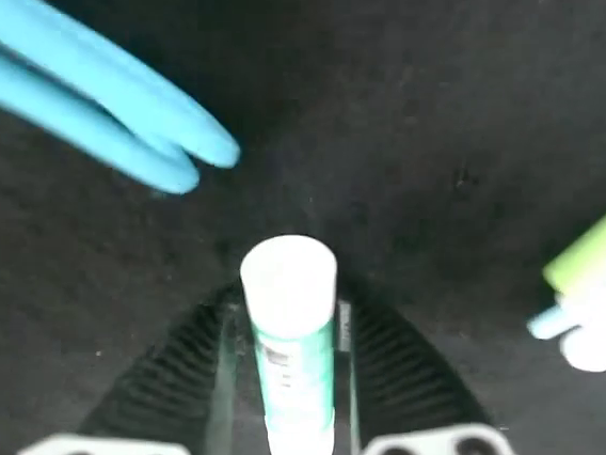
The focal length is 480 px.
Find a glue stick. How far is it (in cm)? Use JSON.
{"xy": [287, 270], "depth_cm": 11.3}
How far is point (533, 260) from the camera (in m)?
0.112
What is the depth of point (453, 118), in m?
0.095
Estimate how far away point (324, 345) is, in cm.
12.2
